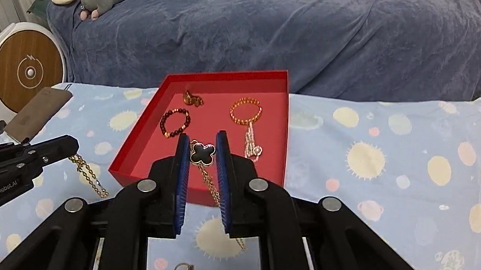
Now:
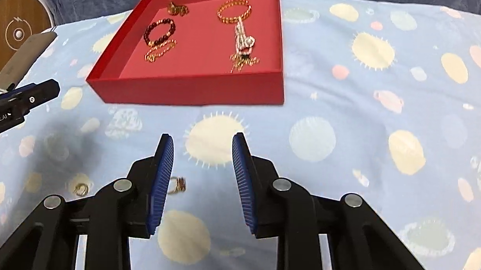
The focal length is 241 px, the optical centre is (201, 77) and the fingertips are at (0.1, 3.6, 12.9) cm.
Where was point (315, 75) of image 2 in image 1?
[310, 186]
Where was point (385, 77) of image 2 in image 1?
[372, 187]
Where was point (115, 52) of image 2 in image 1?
[134, 141]
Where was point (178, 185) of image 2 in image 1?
out of view
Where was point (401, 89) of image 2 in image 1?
[384, 198]
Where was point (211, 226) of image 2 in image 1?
out of view
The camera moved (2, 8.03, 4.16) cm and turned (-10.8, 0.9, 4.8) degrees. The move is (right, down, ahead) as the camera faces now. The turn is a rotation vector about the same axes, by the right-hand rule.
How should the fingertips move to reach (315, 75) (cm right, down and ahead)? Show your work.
In image 1: (310, 186)
Lens distortion: too large to triangulate
Depth by eye ≈ 25.0 cm
Right of the camera ≈ 12.8 cm
Down from the camera ≈ -0.2 cm
Offset = (right, down, depth) − fingertips = (12.8, -0.2, 25.0) − (0.1, 3.6, 12.9) = (12.7, -3.8, 12.1) cm
Would the fingertips close on that exact spot? no
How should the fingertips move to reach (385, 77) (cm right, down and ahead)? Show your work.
In image 1: (372, 187)
Lens distortion: too large to triangulate
Depth by eye ≈ 21.7 cm
Right of the camera ≈ 21.1 cm
Down from the camera ≈ 0.0 cm
Offset = (right, down, depth) − fingertips = (21.1, 0.0, 21.7) − (0.1, 3.6, 12.9) = (21.0, -3.6, 8.8) cm
Would the fingertips close on that exact spot? no
